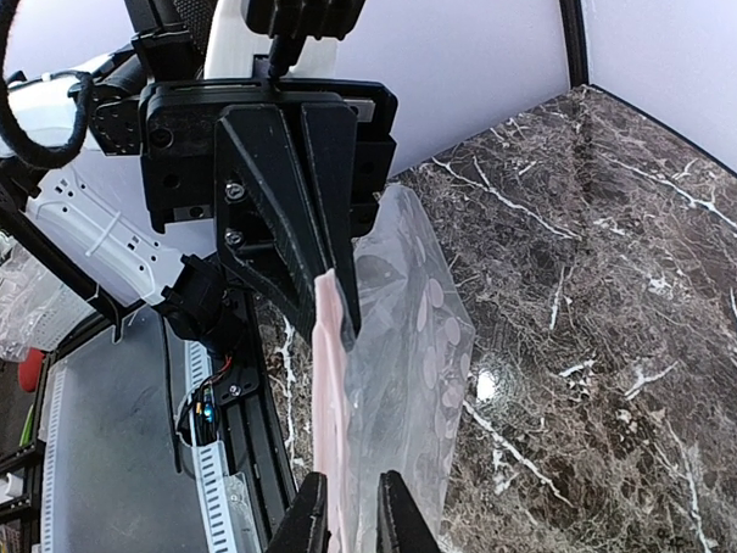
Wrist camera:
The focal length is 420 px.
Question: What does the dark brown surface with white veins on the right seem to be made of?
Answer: It seems to be made of marble or a marble-look stone.

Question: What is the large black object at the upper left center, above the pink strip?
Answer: It is a robot gripper with black fingers.

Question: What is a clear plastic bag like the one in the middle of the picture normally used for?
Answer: It is normally used for holding and protecting items.

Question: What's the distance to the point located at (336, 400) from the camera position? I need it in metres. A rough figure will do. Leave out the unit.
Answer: 0.10

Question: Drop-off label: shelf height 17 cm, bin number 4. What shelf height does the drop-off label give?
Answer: 17 cm

